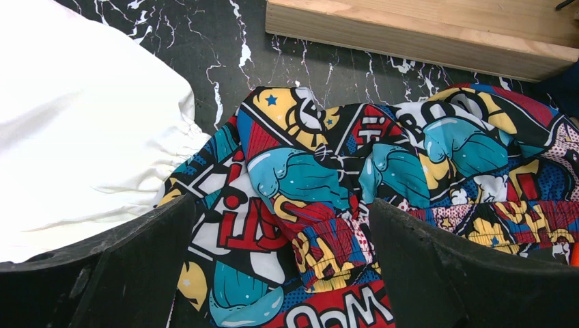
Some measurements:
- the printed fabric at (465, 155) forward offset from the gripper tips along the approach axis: 12 cm
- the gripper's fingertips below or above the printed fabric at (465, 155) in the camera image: below
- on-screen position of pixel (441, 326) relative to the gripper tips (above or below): below
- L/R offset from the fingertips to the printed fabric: right 19 cm
